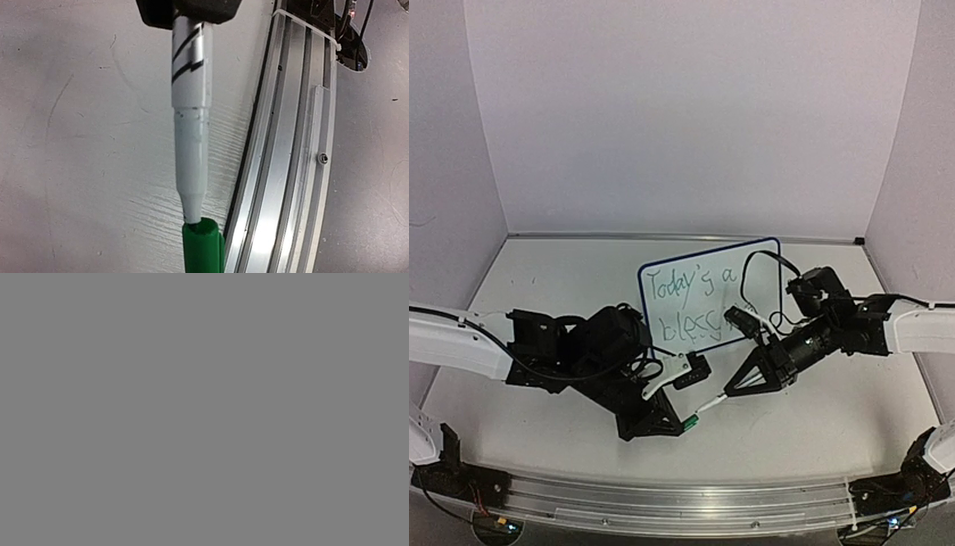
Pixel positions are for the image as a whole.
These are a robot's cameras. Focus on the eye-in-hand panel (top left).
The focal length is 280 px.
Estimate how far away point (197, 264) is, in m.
0.079
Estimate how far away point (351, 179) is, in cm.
27.6
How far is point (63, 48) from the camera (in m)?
0.223
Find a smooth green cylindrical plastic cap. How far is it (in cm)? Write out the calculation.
Position in the image: (202, 271)
Edges: (184, 260), (223, 257)
Apparent size = √((223 − 184)² + (260 − 257)²) = 39 px
Physical size ≈ 1.2 cm
Distance = focal length × physical size / apparent size = 280 × 1.2 / 39 = 8.6 cm
